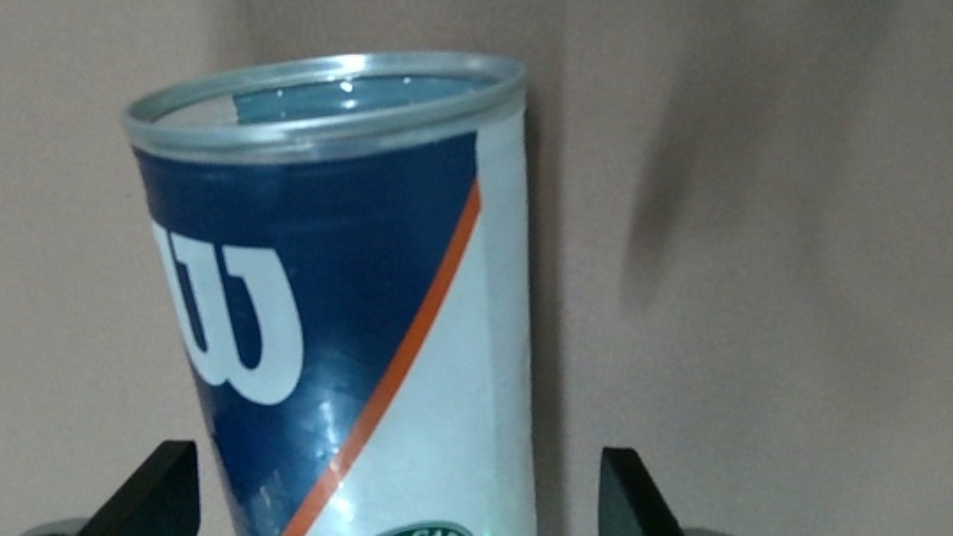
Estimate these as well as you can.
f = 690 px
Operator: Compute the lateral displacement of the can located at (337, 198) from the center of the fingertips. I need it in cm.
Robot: 0.5 left
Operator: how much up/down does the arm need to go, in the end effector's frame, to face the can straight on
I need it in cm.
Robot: 7.2 up
